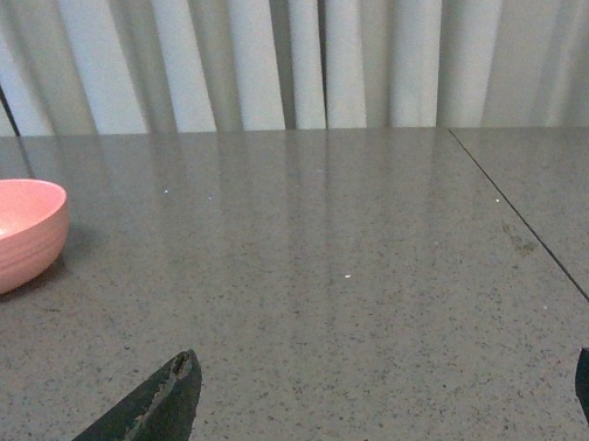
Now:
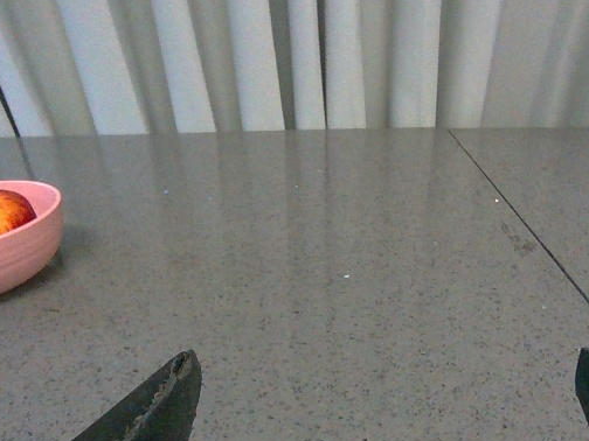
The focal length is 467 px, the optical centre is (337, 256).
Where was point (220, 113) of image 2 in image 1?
[220, 113]
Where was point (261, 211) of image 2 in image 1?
[261, 211]
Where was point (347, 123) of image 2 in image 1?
[348, 122]
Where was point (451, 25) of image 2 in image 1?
[452, 24]
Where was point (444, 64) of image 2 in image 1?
[445, 64]
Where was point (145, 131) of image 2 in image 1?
[145, 130]
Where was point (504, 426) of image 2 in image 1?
[505, 427]
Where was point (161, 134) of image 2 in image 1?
[162, 134]
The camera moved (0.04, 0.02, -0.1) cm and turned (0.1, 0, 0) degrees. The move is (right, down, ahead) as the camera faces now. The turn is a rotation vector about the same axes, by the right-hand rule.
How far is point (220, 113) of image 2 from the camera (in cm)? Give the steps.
Match in image 1: (220, 113)
Lens distortion: small
Without the rotation = (220, 113) rotated by (-0.1, 0, 0) degrees = (220, 114)
Disparity in y = 114 - 113 = 1 px, too small to triangulate
Depth by eye ~ 71.9 cm
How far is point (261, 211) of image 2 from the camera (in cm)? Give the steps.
Match in image 1: (261, 211)
Lens distortion: small
Without the rotation = (261, 211) rotated by (-0.1, 0, 0) degrees = (261, 212)
Disparity in y = 212 - 211 = 1 px, too small to triangulate
Depth by eye ~ 46.5 cm
